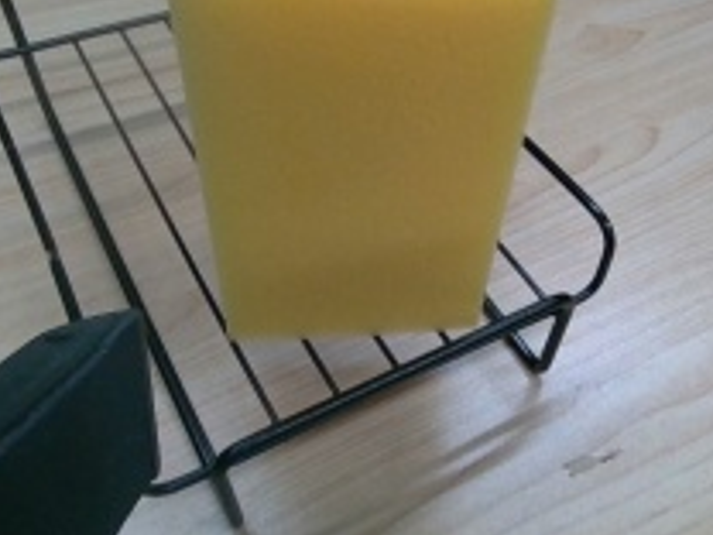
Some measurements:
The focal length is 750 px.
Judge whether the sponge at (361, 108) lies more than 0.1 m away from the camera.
yes

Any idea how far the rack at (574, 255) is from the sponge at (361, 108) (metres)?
0.152

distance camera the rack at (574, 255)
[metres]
0.276

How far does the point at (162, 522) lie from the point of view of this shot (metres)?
0.209

